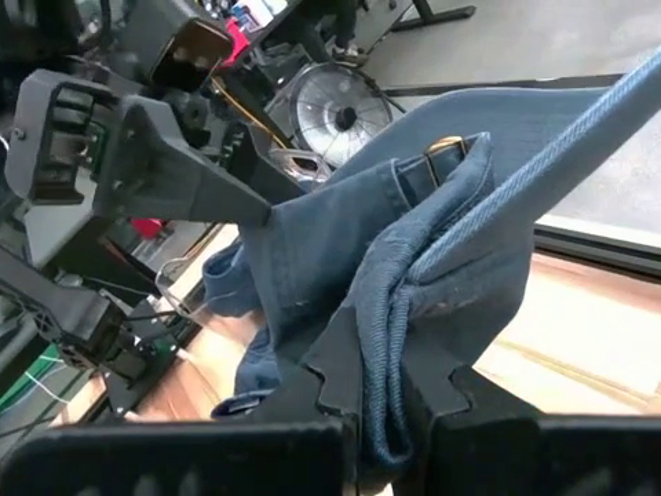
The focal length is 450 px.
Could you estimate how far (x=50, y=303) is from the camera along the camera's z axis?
0.55m

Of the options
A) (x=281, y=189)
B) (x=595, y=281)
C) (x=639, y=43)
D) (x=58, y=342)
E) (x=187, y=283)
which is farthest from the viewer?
(x=639, y=43)

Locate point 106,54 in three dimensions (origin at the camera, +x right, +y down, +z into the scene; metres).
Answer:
(-0.130, -0.113, 0.258)

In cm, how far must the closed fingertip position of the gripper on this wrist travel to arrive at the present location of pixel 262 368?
40.1

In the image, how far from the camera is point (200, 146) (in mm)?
285

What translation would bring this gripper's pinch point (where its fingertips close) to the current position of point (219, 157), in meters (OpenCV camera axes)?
(-0.084, -0.078, 0.185)

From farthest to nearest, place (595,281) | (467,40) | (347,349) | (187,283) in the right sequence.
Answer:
(467,40) > (187,283) > (595,281) > (347,349)

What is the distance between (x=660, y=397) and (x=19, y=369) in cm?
112.3

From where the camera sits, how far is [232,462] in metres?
0.04

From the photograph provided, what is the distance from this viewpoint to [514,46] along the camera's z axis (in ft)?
8.07

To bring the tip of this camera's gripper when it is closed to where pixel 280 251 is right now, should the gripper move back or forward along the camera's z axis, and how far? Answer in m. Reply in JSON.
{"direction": "forward", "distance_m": 0.099}

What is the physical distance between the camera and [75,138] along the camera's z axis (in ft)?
0.65

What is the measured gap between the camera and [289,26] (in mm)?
3075

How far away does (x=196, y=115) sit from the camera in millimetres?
279

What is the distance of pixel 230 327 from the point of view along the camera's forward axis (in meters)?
0.63

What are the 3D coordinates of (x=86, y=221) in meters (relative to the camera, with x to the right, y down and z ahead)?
(-0.522, -0.057, 0.948)

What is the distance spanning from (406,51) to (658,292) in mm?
3303

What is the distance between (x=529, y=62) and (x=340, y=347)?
101.77 inches

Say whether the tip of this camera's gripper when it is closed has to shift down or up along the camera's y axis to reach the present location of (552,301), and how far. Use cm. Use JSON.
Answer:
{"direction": "down", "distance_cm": 2.6}

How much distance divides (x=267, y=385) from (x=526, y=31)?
2693 mm

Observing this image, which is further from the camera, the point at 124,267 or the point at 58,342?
the point at 124,267

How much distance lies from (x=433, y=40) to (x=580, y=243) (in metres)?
3.16

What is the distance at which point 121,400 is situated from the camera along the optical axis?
62.5 centimetres

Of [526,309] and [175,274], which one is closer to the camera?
[526,309]

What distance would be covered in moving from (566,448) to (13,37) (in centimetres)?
30.6

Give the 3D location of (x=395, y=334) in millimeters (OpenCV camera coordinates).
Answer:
(13, 17, 86)
